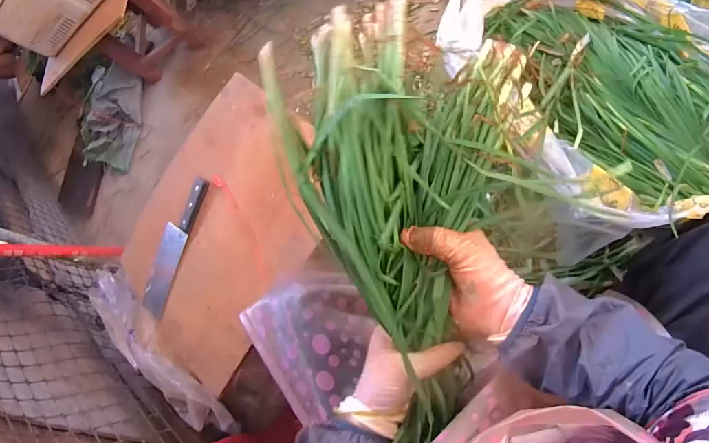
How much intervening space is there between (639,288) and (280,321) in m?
0.430

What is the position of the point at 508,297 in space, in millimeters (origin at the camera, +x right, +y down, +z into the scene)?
(121, 62, 318)

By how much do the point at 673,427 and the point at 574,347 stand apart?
0.345 ft

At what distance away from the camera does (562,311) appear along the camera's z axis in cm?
28.2

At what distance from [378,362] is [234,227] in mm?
390

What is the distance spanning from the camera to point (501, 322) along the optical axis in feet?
1.064

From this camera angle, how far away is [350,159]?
0.317 meters

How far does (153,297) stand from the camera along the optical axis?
736 mm

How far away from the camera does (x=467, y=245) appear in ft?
1.093

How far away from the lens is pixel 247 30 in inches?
45.49

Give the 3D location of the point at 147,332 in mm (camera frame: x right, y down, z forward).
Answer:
(-418, 219, 746)

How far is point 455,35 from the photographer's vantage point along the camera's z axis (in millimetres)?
537

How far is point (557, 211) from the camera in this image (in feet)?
1.418

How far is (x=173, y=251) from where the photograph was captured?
712mm

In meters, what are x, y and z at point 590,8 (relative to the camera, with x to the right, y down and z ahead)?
(0.365, -0.344, 0.536)
